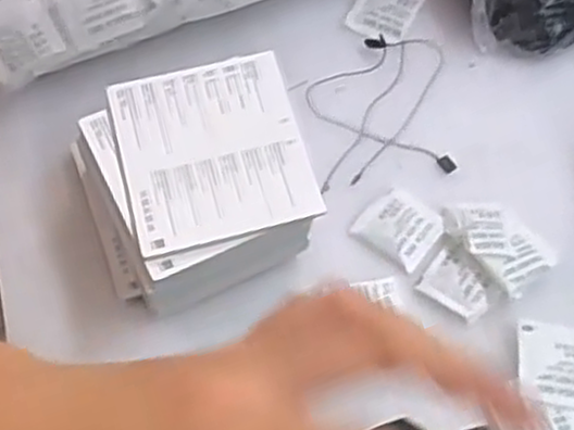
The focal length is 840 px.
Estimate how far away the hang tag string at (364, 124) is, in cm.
50.5
